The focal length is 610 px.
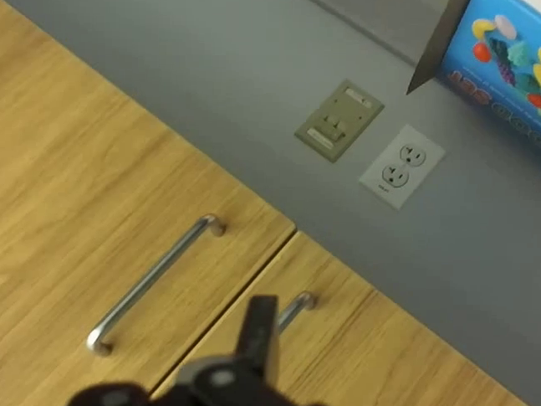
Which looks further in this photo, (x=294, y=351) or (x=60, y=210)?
(x=60, y=210)

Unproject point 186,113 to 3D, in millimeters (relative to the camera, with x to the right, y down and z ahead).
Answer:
(-114, -122, 865)

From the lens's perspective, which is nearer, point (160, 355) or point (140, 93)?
point (160, 355)

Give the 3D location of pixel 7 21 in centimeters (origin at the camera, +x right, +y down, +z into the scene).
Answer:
(-19.7, -13.6, 49.0)

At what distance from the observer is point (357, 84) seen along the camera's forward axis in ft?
2.79

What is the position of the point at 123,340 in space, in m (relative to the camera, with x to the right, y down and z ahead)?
(-0.089, 0.083, 0.377)

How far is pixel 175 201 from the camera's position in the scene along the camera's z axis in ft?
1.35

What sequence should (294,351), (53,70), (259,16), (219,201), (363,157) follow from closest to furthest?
(294,351)
(219,201)
(53,70)
(363,157)
(259,16)

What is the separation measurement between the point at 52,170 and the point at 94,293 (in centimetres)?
9.6

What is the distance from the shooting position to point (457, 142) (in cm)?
79.1

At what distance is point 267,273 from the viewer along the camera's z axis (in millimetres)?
384

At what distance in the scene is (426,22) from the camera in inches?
34.60

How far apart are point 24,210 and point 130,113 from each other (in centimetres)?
9.6

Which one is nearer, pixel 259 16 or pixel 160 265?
pixel 160 265

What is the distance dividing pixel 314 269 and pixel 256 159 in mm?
451

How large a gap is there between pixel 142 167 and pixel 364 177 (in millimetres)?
417

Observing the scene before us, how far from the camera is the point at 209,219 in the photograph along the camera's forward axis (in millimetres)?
390

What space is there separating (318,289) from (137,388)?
0.27 metres

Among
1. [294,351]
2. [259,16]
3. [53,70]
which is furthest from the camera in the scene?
[259,16]

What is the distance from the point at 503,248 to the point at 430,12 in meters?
0.37

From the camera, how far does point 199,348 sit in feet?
1.21

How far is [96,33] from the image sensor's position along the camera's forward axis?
0.95 m

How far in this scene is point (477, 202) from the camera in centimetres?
75.3
